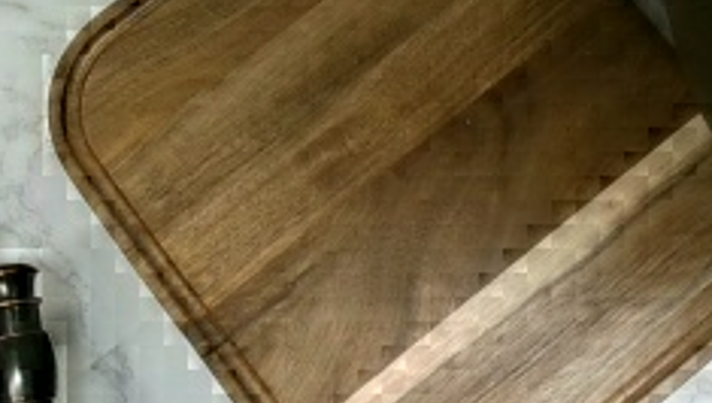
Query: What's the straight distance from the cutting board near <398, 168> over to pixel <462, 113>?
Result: They're about 4.0 cm apart.
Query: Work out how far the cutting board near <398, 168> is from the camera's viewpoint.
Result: 44.8 cm.
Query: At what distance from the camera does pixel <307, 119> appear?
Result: It's 45.8 cm away.
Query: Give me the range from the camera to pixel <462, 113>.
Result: The camera is 44.7 cm from pixel <462, 113>.
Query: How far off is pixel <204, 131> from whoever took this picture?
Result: The depth is 46.6 cm.
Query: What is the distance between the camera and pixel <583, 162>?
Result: The depth is 43.5 cm.
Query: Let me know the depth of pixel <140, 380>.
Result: It's 46.8 cm away.
